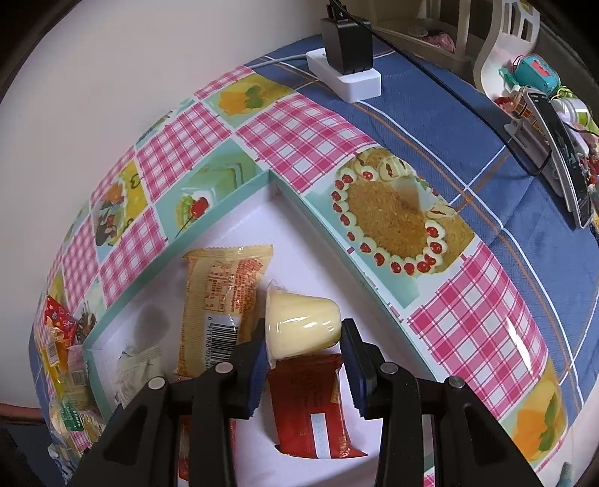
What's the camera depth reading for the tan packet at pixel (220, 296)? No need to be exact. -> 5 inches.
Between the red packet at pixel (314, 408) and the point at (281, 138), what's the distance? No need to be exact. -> 9 inches.
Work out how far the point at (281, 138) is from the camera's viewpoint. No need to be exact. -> 8 inches.
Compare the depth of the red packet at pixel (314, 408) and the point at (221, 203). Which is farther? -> The point at (221, 203).
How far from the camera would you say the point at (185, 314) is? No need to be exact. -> 5 inches.
